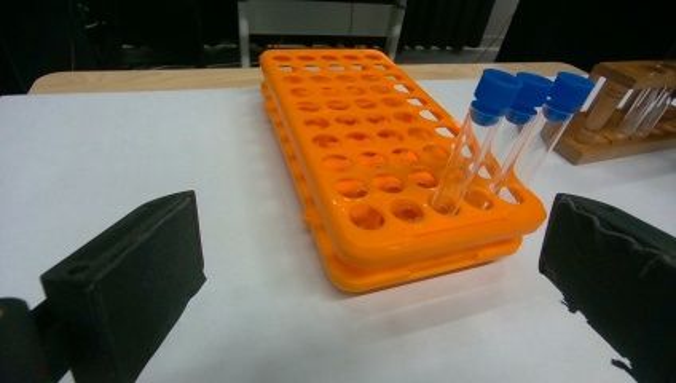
Horizontal direction for moving the orange rack near (364,130) to the blue cap near (498,86)? (left/right) right
To reach the blue cap near (498,86), which is stationary, would the orange rack near (364,130) move closer to the camera or farther from the camera? closer
Is the blue cap near (498,86) narrow enough to fit in a gripper that opens to 3 centimeters? Answer yes or no. yes
